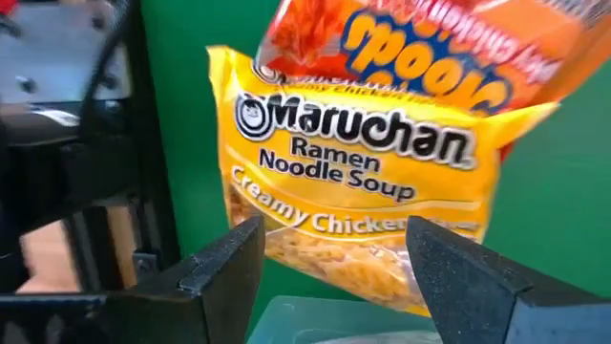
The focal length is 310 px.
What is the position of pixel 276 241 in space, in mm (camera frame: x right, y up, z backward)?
(-16, -34, -157)

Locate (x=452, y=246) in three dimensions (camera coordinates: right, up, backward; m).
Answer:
(0.037, -0.018, -0.079)

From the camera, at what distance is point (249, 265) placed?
0.286 feet

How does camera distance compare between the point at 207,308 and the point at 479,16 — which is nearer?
the point at 207,308

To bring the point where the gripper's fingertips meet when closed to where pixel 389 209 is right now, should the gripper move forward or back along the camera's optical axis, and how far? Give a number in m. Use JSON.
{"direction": "forward", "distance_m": 0.025}

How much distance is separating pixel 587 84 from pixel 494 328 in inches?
6.28

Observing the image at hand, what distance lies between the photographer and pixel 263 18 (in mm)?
170

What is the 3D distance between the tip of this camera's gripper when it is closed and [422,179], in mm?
41

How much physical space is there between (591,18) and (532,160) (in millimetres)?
76

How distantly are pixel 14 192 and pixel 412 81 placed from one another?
0.176m

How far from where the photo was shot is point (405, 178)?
0.409 feet

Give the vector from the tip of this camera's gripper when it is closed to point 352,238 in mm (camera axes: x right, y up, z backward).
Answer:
(11, -11, -36)

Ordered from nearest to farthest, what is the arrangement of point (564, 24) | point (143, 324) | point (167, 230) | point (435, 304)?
point (143, 324) < point (435, 304) < point (564, 24) < point (167, 230)

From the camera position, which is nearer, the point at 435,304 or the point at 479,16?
the point at 435,304

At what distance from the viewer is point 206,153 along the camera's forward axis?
0.654 ft

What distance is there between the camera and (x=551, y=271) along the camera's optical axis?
186 mm

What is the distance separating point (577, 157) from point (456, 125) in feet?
0.352

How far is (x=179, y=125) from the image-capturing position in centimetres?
19.7

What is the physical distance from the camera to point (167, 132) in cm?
20.0

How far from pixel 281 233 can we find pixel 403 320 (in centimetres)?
11.9

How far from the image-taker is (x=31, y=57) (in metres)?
0.169

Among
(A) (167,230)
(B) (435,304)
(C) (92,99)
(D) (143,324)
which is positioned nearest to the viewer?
(D) (143,324)

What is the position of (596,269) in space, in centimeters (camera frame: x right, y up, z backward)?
(17.1, -5.6, -18.2)

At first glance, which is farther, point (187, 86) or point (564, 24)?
point (187, 86)

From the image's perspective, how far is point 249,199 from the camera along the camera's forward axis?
5.99 inches

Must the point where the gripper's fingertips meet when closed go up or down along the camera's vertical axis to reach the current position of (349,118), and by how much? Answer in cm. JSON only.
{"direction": "up", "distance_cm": 4.1}

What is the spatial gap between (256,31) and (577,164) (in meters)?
0.191
